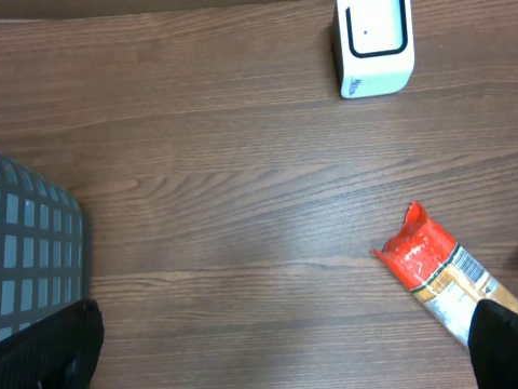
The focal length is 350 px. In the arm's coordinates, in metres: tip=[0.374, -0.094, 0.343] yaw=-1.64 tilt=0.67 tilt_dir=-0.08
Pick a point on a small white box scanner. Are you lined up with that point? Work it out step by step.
Small white box scanner: pixel (372, 22)
Spot straight below the gripper: (276, 283)
Error right in the picture ≈ 0.113 m
Error up in the picture ≈ 0.313 m
Picture right, in the arm's axes = (cos(yaw), sin(yaw)) = (cos(-1.64), sin(-1.64)) = (-0.069, -0.998)
Picture up, in the arm's axes = (-sin(yaw), cos(yaw)) = (0.998, -0.069)
Move = error right × picture right + error up × picture up = 0.113 × (-0.069, -0.998) + 0.313 × (0.998, -0.069) = (0.305, -0.134) m
New position = tip + move = (0.374, -0.094) + (0.305, -0.134) = (0.679, -0.228) m
Distance to move = √(0.305² + (-0.134)²) = 0.333 m
Lined up (within 0.02 m)? 0.333 ≥ 0.02, so no
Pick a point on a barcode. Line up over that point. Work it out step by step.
Barcode: pixel (464, 263)
Spot straight below the gripper: (276, 283)
Error right in the picture ≈ 0.221 m
Error up in the picture ≈ 0.026 m
Picture right, in the arm's axes = (cos(yaw), sin(yaw)) = (cos(-1.64), sin(-1.64)) = (-0.069, -0.998)
Picture up, in the arm's axes = (-sin(yaw), cos(yaw)) = (0.998, -0.069)
Move = error right × picture right + error up × picture up = 0.221 × (-0.069, -0.998) + 0.026 × (0.998, -0.069) = (0.011, -0.222) m
New position = tip + move = (0.374, -0.094) + (0.011, -0.222) = (0.385, -0.316) m
Distance to move = √(0.011² + (-0.222)²) = 0.222 m
Lined up before the move (within 0.02 m)? 0.222 ≥ 0.02, so no
